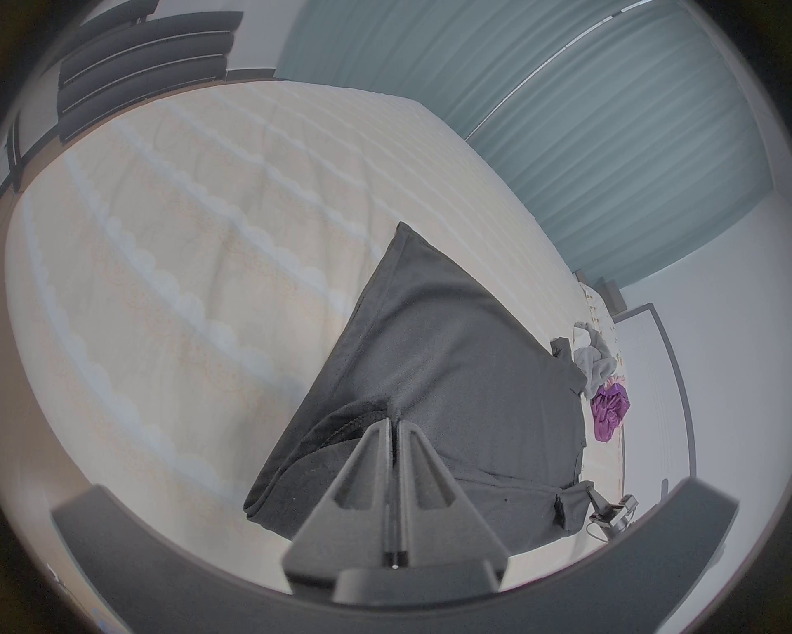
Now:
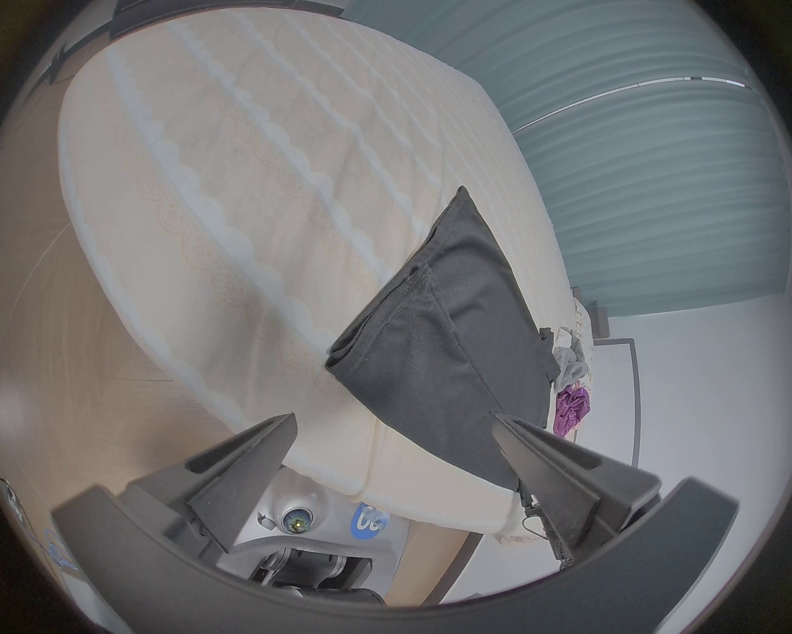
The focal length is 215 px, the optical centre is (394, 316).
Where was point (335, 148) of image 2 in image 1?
[208, 250]
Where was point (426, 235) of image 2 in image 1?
[350, 311]
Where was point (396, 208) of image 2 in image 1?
[301, 293]
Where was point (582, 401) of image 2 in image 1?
[619, 399]
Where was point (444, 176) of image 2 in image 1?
[372, 220]
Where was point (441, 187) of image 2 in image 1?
[369, 236]
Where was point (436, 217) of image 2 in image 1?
[366, 278]
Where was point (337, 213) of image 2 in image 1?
[216, 335]
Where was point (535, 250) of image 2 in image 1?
[521, 255]
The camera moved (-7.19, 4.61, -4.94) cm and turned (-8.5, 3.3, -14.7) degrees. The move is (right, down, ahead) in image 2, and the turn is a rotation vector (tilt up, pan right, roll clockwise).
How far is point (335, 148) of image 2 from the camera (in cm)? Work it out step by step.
Match in image 1: (208, 250)
Lens distortion: too large to triangulate
Depth ≈ 15.2 cm
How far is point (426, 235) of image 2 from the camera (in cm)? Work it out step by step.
Match in image 1: (350, 311)
Lens distortion: small
Without the rotation = (350, 311) rotated by (8.5, -3.3, 14.7) degrees = (343, 266)
Shift in x = 343 - 426 = -83 px
Pixels from centre = 343 - 394 = -51 px
Depth = (focal length · move right - pixels from centre · move ahead) / shift = (215 · (-7.19) - (-51) · (-4.94)) / (-83) = (-1545.85 - 251.94) / (-83) = -1797.79 / (-83) = 21.7 cm
